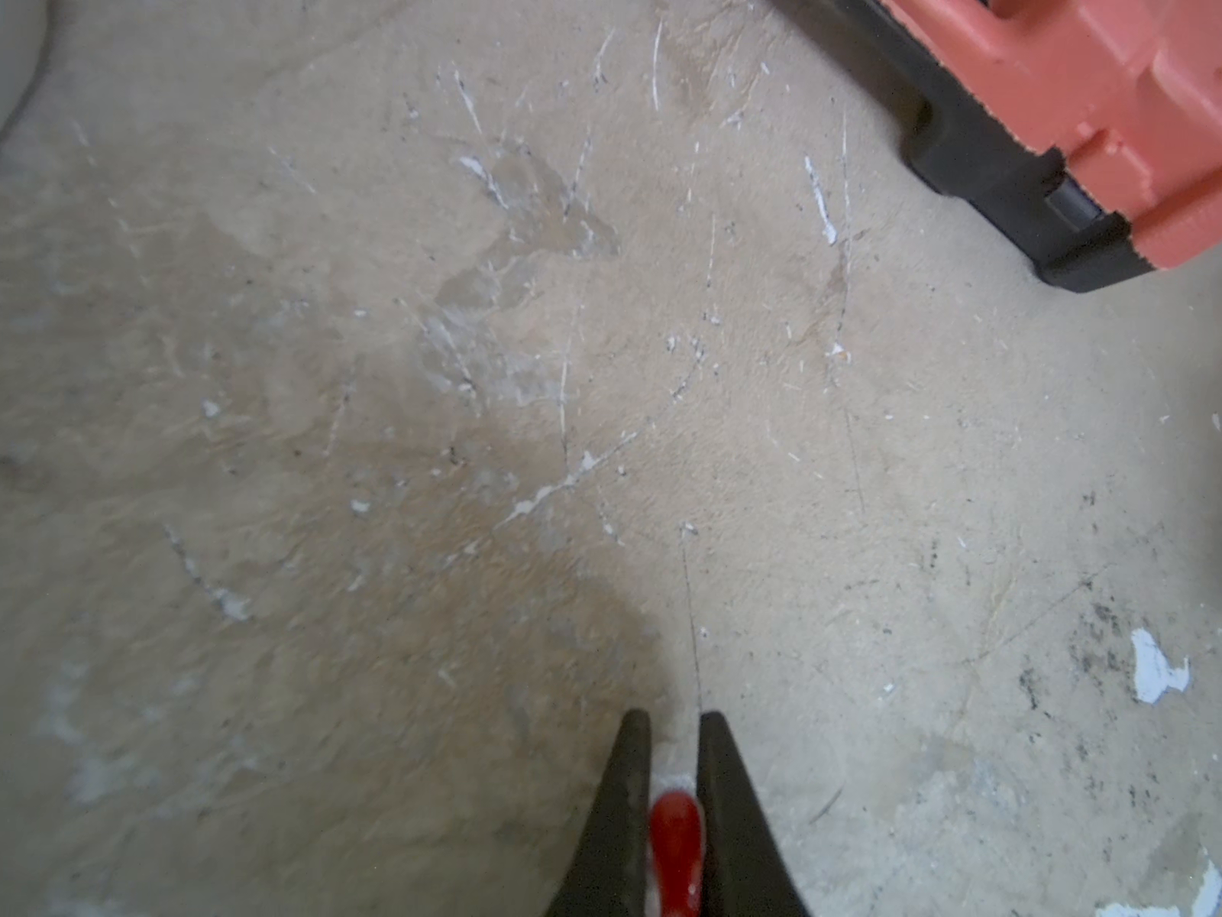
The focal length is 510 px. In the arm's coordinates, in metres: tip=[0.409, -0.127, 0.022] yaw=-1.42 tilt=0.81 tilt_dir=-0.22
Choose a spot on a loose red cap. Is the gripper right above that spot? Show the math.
Loose red cap: pixel (675, 829)
Going straight down, the gripper lands at: (650, 738)
Error right in the image ≈ -0.005 m (measured in the arm's xy plane; from this camera angle, the point appears right of the landing spot)
Error up in the image ≈ -0.006 m
Image right, in the arm's axes = (cos(yaw), sin(yaw)) = (cos(-1.42), sin(-1.42)) = (0.150, -0.989)
Image up, in the arm's axes = (-sin(yaw), cos(yaw)) = (0.989, 0.150)
Move = error right * image right + error up * image up = -0.005 * (0.150, -0.989) + (-0.006) * (0.989, 0.150) = (-0.007, 0.004) m
Target = tip + move = (0.409, -0.127) + (-0.007, 0.004) = (0.402, -0.123) m
Distance to move = sqrt((-0.007)^2 + 0.004^2) = 0.008 m
Lined up (within 0.02 m)? 0.008 < 0.02, so yes
